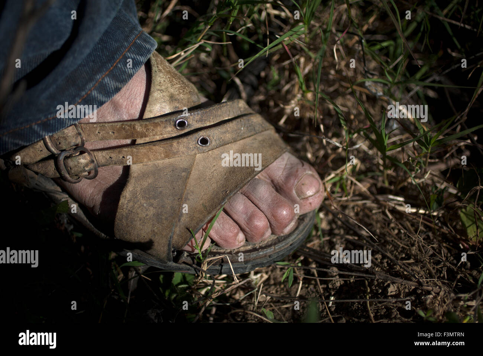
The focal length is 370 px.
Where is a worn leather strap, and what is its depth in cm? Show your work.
Position in the image: (158, 148)
Edges: (31, 169), (270, 125)
Size in the image = sqrt((270 - 31)**2 + (169 - 125)**2) = 243 px
True size ~ 17.6 cm
Depth = focal length * true size / size in the image = 370 * 17.6 / 243 = 26.8 cm
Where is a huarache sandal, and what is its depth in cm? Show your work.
Position in the image: (168, 172)
Edges: (18, 151), (313, 212)
Size in the image = sqrt((313 - 18)**2 + (212 - 151)**2) = 301 px
True size ~ 22.0 cm
Depth = focal length * true size / size in the image = 370 * 22.0 / 301 = 27.0 cm
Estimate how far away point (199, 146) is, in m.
0.273
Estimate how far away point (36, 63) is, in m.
0.233
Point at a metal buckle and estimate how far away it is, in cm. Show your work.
Position in the image: (54, 148)
Edges: (45, 146), (83, 135)
Size in the image = sqrt((83 - 45)**2 + (146 - 135)**2) = 40 px
True size ~ 2.8 cm
Depth = focal length * true size / size in the image = 370 * 2.8 / 40 = 25.9 cm
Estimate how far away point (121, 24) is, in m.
0.269
